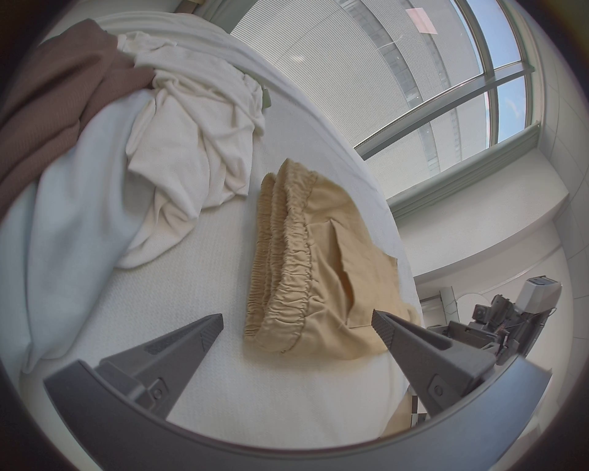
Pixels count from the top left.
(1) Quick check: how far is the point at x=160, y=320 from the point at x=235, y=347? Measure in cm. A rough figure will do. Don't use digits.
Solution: Five centimetres.
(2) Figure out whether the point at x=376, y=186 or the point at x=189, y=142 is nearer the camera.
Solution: The point at x=189, y=142.
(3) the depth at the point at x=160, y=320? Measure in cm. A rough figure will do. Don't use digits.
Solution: Seven centimetres.
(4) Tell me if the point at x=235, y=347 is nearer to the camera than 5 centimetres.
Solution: Nope.
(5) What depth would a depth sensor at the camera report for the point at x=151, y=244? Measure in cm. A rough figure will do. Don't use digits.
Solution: Eight centimetres.
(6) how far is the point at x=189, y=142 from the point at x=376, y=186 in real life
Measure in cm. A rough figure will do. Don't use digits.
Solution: One hundred twenty-two centimetres.
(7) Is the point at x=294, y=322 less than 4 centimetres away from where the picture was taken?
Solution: Nope.
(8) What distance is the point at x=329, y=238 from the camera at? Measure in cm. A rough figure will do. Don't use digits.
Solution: Sixteen centimetres.
